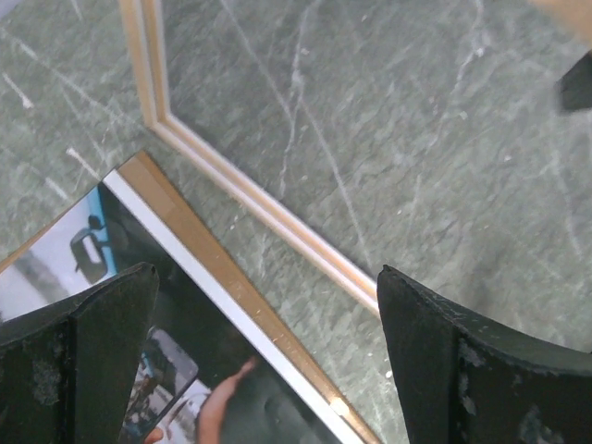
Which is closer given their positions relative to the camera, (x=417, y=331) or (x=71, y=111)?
(x=417, y=331)

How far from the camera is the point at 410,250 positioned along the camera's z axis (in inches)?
17.04

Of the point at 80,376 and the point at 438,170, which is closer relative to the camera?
the point at 80,376

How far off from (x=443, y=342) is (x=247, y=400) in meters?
0.37

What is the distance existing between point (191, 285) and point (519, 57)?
0.44m

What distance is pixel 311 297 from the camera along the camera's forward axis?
425mm

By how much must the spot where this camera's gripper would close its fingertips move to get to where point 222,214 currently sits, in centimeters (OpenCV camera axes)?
(-6.7, -2.7, 27.6)

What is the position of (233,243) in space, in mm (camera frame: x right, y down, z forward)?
(-67, 23, 424)

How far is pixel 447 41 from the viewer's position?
0.45 m

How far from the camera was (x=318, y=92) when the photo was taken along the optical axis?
437 millimetres

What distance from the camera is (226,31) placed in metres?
0.43

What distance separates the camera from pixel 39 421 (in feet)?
0.25

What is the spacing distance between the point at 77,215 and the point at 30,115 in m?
0.12

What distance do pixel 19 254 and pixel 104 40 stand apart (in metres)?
0.25

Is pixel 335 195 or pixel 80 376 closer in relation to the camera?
pixel 80 376

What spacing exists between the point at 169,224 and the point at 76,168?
0.391 feet

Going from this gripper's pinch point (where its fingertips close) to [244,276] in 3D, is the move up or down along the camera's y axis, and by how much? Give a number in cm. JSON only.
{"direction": "down", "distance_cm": 3.9}

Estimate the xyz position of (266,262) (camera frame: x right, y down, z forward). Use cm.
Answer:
(-3.1, 4.3, 42.4)

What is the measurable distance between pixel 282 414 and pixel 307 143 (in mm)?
287

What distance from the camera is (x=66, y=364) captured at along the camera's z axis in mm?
86

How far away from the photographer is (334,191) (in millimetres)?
432

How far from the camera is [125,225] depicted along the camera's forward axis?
0.41 metres

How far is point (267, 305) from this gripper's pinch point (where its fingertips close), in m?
0.28

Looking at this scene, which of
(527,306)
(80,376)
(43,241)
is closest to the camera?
(80,376)

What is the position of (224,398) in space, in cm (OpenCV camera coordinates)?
(-7.5, 18.3, 40.9)

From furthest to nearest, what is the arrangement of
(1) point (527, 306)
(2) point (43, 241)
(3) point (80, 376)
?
1. (1) point (527, 306)
2. (2) point (43, 241)
3. (3) point (80, 376)

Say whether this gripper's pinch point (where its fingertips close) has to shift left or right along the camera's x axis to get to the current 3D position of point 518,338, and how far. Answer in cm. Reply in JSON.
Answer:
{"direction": "right", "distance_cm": 5.8}
